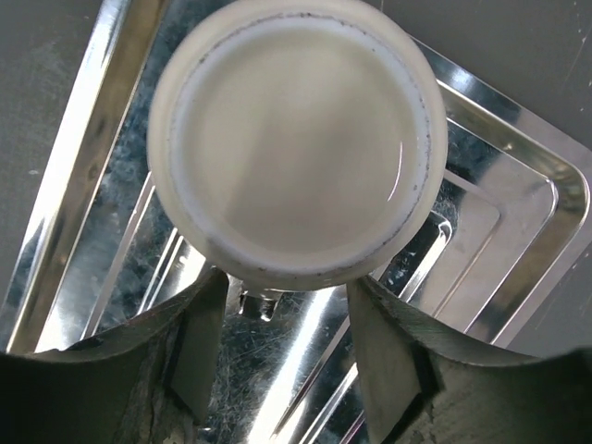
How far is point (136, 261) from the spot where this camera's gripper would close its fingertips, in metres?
0.09

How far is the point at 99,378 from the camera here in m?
0.05

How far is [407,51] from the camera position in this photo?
3.45 inches

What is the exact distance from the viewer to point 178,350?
82 millimetres

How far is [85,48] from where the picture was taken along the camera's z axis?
0.16 m

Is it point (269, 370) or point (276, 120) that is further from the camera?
point (269, 370)

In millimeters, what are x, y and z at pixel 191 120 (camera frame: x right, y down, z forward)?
(-26, -26, 91)

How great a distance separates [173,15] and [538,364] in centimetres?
18.1

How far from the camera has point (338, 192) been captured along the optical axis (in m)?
0.10

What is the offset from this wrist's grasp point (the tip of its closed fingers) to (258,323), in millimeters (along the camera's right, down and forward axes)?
(-18, 36, 59)

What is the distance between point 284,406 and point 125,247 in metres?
0.14

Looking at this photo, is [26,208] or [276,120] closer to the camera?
[276,120]

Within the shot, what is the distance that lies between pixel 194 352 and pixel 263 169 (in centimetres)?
5.2

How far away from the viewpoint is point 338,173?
0.10 meters

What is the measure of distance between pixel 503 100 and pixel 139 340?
0.597ft

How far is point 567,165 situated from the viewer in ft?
0.59

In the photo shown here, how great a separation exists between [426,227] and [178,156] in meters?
0.14

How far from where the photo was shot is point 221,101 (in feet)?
0.29

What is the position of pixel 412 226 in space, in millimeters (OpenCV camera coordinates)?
(32, 0, 100)

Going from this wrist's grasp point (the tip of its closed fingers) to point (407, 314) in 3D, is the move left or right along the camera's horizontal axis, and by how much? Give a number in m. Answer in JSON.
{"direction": "right", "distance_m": 0.033}

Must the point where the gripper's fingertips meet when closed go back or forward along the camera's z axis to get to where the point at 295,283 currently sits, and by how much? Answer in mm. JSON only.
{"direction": "back", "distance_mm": 45}

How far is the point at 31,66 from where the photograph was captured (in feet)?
0.54

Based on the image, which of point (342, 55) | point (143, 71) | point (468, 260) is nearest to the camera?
point (342, 55)

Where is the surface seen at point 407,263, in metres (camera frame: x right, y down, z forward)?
(0.062, 0.021, 0.201)

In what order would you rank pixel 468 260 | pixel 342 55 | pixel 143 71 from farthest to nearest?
1. pixel 468 260
2. pixel 143 71
3. pixel 342 55

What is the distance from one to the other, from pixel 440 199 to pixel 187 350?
0.15 m

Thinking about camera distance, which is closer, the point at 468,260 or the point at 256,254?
the point at 256,254
